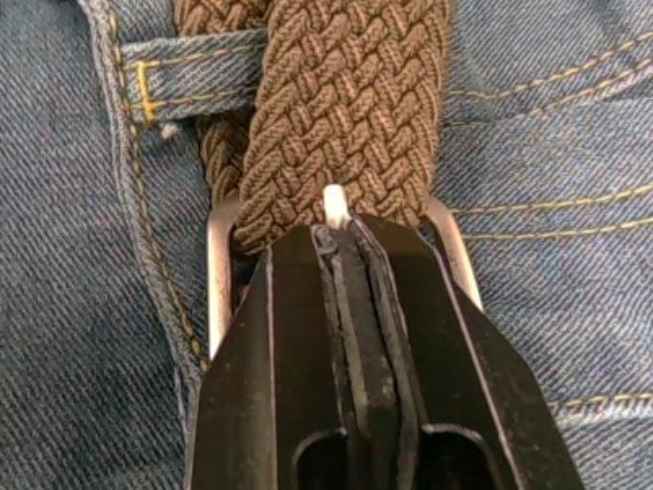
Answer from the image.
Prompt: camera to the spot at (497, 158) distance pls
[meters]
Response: 0.130 meters

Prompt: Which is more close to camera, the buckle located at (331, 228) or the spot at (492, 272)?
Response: The buckle located at (331, 228)

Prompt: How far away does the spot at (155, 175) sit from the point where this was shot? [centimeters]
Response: 11.4 centimeters

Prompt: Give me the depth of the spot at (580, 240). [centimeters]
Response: 12.5 centimeters

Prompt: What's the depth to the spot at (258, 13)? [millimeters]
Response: 111 millimeters

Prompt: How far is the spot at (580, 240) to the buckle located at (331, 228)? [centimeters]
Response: 5.5 centimeters

